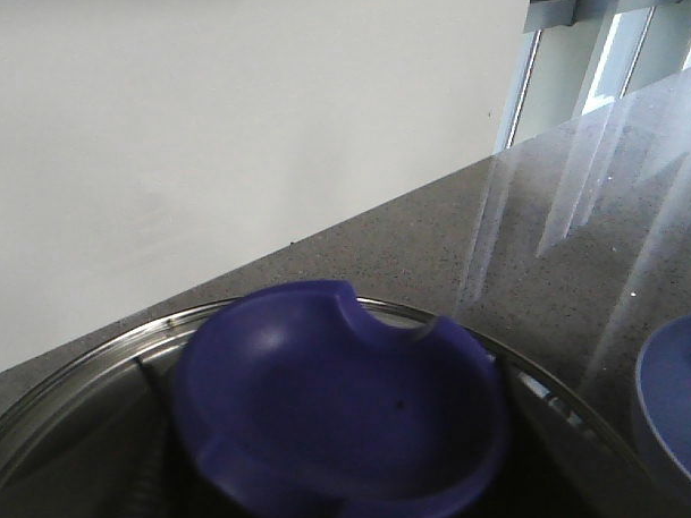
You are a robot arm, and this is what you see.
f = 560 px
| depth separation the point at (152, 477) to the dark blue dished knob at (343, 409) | 2 cm |
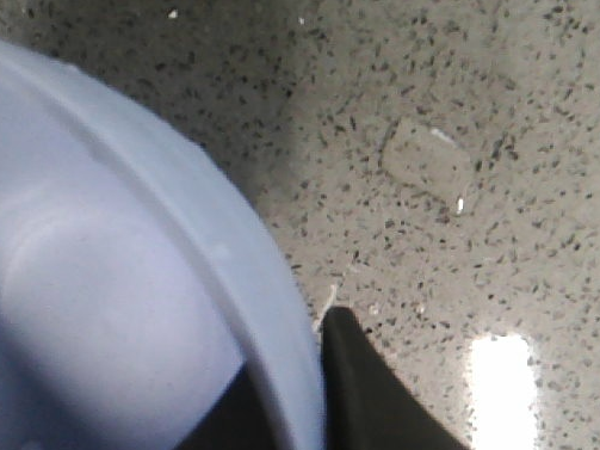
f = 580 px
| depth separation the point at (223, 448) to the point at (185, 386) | 6 cm |
